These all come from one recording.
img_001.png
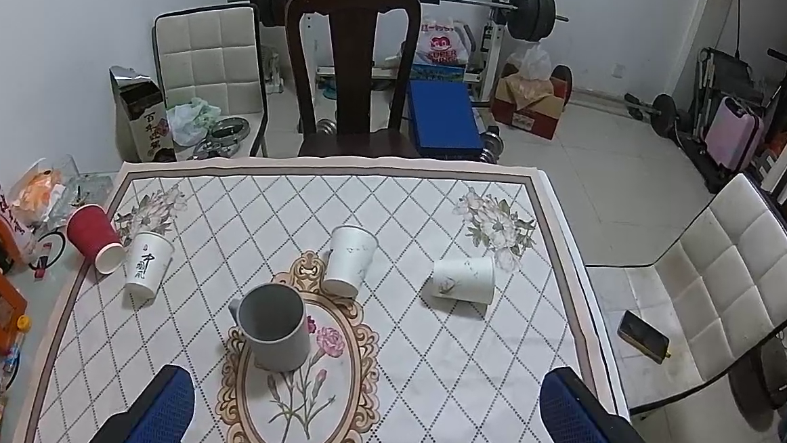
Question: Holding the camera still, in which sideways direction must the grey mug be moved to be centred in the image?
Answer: right

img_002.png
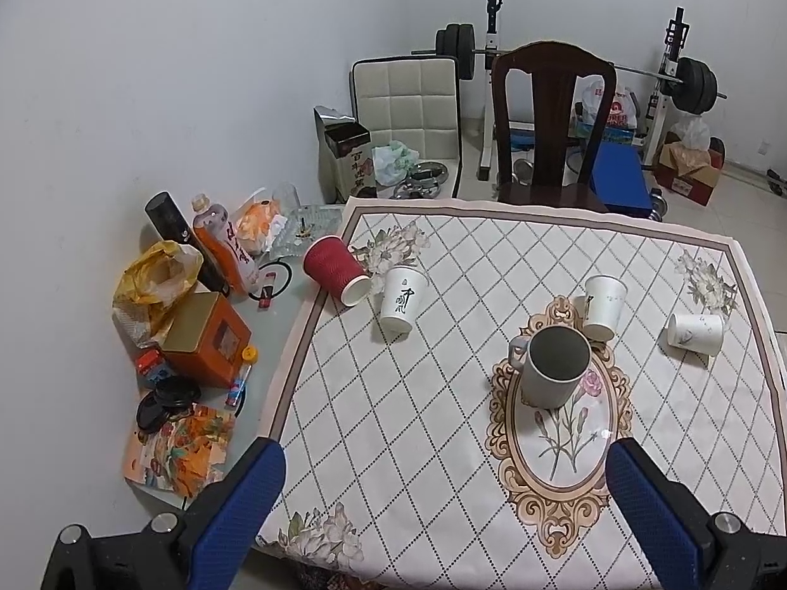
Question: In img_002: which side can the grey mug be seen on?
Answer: right

